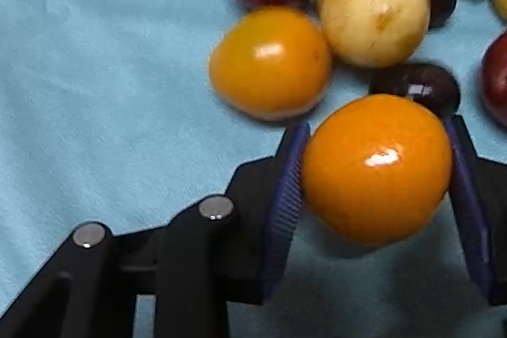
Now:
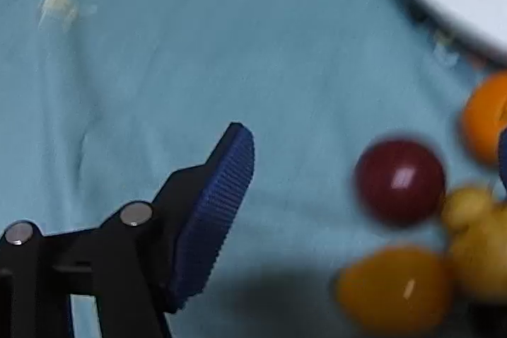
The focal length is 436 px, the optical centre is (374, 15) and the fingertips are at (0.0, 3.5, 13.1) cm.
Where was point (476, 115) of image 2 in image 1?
out of view
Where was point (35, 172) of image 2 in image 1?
out of view
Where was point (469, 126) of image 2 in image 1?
out of view
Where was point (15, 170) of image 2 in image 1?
out of view
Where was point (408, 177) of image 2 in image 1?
out of view
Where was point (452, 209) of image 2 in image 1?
out of view
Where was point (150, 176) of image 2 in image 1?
[46, 9]
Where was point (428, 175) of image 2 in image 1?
out of view
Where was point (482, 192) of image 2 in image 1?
out of view
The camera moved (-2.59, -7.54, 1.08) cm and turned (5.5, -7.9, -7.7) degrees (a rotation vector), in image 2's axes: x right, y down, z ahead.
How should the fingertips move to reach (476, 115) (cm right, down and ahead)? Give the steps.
Match in image 1: out of view, so can't triangulate
Depth by eye ~ 18.7 cm
Right of the camera ~ 4.6 cm
Down from the camera ~ 4.5 cm
From the fingertips = (right, down, depth) - fingertips = (4.6, 4.5, 18.7) - (0.0, 3.5, 13.1) = (4.6, 1.0, 5.6) cm
Is that point where the fingertips would close? no
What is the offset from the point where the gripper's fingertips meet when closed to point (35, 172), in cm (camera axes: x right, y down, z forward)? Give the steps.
Match in image 1: out of view, so can't triangulate
Depth by eye ~ 14.4 cm
Right of the camera ~ -15.4 cm
Down from the camera ~ 7.2 cm
From the fingertips = (right, down, depth) - fingertips = (-15.4, 7.2, 14.4) - (0.0, 3.5, 13.1) = (-15.4, 3.7, 1.3) cm
Is that point where the fingertips would close? no
